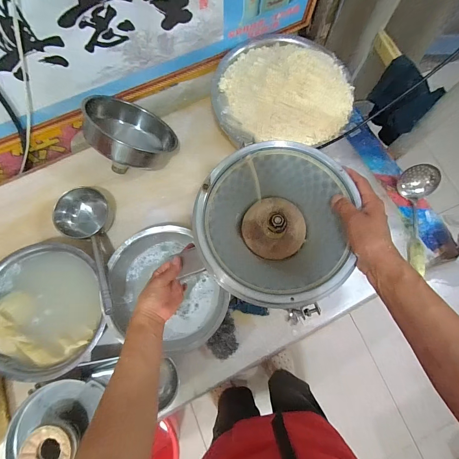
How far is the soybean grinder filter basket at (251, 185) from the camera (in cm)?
41.8
